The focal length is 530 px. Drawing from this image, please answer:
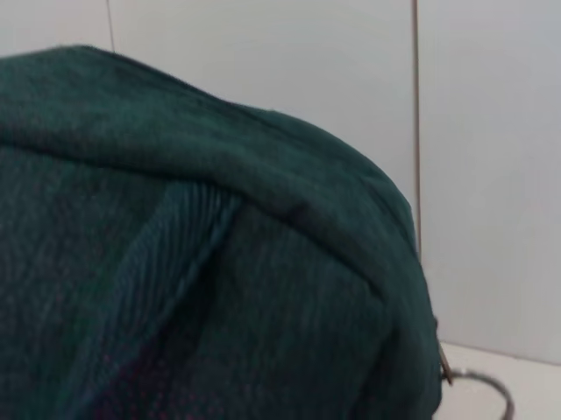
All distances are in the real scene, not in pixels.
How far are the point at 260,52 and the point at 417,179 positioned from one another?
0.588 ft

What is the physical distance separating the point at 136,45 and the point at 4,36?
10.11 inches

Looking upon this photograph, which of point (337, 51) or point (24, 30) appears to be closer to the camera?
point (337, 51)

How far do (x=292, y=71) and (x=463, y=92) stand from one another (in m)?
0.146

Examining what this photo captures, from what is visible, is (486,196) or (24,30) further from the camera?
(24,30)

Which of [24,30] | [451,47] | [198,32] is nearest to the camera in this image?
[451,47]

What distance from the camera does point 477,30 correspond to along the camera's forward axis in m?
0.384

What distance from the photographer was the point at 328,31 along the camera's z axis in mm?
438

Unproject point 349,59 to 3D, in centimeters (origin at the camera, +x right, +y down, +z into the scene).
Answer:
(5.1, -12.5, 43.4)

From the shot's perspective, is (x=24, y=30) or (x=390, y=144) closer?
(x=390, y=144)

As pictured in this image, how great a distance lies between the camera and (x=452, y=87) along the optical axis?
0.404 meters

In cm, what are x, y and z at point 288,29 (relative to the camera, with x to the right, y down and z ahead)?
(0.2, -15.7, 45.7)

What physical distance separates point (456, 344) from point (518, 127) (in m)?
0.207

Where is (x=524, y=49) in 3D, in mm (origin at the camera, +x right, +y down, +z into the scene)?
(165, -113, 371)

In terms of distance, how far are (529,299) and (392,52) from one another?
0.722 ft

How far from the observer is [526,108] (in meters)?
0.380

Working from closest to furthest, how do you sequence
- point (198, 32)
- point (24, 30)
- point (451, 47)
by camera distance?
point (451, 47) < point (198, 32) < point (24, 30)

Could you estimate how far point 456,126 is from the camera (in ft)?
1.349

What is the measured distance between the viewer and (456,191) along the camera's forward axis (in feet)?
1.395

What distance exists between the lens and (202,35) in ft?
1.671

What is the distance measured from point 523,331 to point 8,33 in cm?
69.1

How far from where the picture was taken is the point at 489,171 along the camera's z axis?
0.406 metres

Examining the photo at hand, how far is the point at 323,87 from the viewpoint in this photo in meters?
0.454
